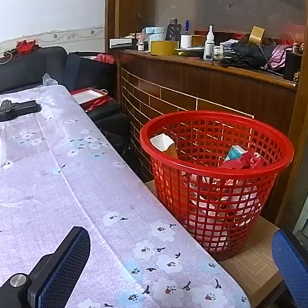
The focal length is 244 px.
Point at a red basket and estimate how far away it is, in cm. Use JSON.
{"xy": [216, 178], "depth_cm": 24.3}
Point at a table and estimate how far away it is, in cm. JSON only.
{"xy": [35, 205], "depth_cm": 23.7}
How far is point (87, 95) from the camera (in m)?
1.257
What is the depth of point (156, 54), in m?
0.831
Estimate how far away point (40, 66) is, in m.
1.343
